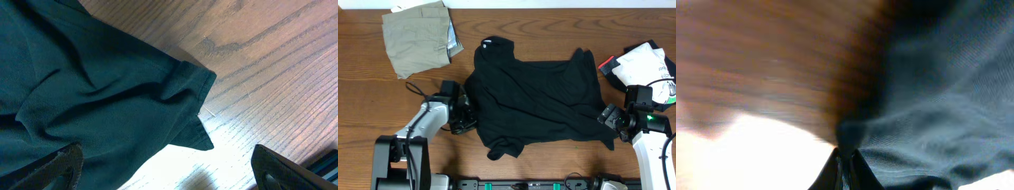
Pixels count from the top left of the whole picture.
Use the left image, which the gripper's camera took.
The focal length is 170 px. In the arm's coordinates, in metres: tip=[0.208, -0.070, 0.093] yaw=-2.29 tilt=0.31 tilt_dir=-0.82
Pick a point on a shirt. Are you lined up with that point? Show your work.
Shirt: at (78, 79)
Where the gripper would land: (165, 112)
Error right in the picture ≈ -0.097 m
Error up in the picture ≈ 0.040 m
Picture right, in the arm's axes = (cos(yaw), sin(yaw)) = (cos(-2.29), sin(-2.29)) = (-0.659, -0.752)
Picture up, in the arm's axes = (-sin(yaw), cos(yaw)) = (0.752, -0.659)
Move = error right × picture right + error up × picture up = -0.097 × (-0.659, -0.752) + 0.040 × (0.752, -0.659) = (0.094, 0.047) m
Target = tip + move = (0.208, -0.070) + (0.094, 0.047) = (0.302, -0.023) m
Length of the move = √(0.094² + 0.047²) = 0.105 m
Lined up (within 0.02 m)? 0.105 ≥ 0.02, so no
